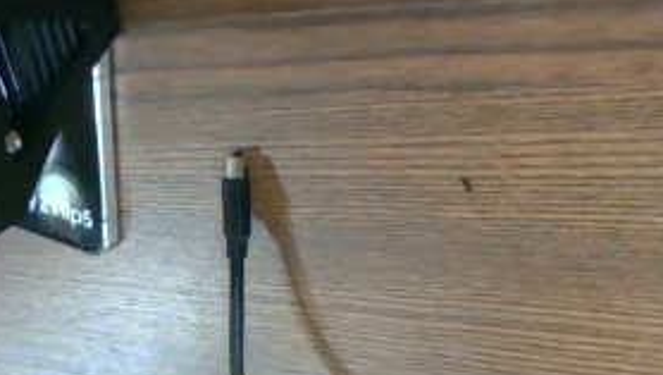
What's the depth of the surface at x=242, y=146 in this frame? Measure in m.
0.244
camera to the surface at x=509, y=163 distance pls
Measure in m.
0.201
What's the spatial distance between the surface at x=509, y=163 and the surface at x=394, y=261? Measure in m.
0.048
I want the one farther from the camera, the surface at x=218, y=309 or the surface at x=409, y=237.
surface at x=218, y=309
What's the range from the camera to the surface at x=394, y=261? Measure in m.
0.229
